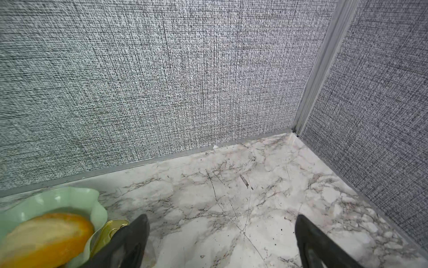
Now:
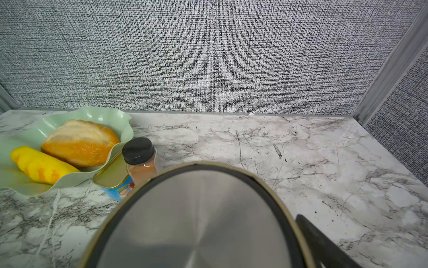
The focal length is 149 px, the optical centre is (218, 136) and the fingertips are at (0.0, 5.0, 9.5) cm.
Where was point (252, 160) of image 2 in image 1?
[226, 197]
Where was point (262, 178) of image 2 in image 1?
[237, 213]
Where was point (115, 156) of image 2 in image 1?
[94, 245]
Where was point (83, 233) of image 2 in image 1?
out of view
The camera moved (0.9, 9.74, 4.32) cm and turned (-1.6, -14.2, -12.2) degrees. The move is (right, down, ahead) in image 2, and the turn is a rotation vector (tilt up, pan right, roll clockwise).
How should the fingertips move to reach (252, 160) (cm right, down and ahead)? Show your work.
Same point in image 1: (226, 197)
Lens distortion: small, but non-square pixels can throw off triangulation
Estimated depth ≈ 32.8 cm
Right of the camera ≈ 7.5 cm
Down from the camera ≈ 5.0 cm
From the fingertips = (right, down, depth) − fingertips = (7.5, 5.0, 32.8) − (0.0, 5.0, 9.5) = (7.5, 0.0, 23.3) cm
Between the fingers? no
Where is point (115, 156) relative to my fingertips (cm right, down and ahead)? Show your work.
Same point in image 1: (94, 245)
Lens distortion: small, but non-square pixels can throw off triangulation
Estimated depth ≈ 27.9 cm
Right of the camera ≈ -19.4 cm
Down from the camera ≈ 3.5 cm
From the fingertips = (right, down, depth) − fingertips = (-19.4, 3.5, 27.9) − (0.0, 5.0, 9.5) = (-19.4, -1.5, 18.4) cm
Between the fingers? no
